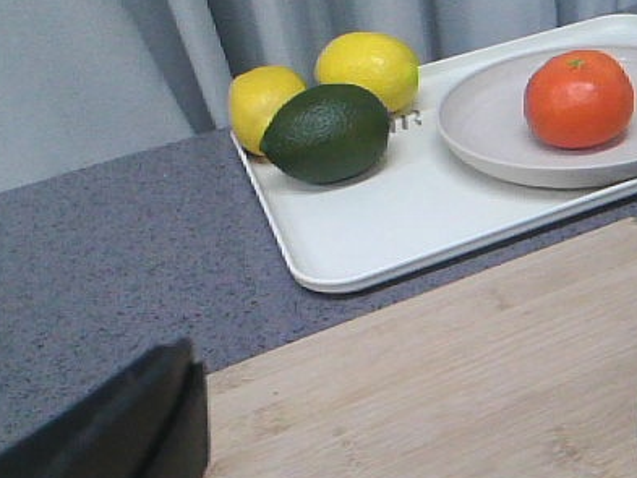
Between the orange at (x=579, y=96) and the tray at (x=425, y=209), the distance is 11.9 centimetres.
Width-wise, the orange at (x=579, y=96) comes in at 6.7 centimetres.
The tray at (x=425, y=209) is at a depth of 49.7 centimetres.
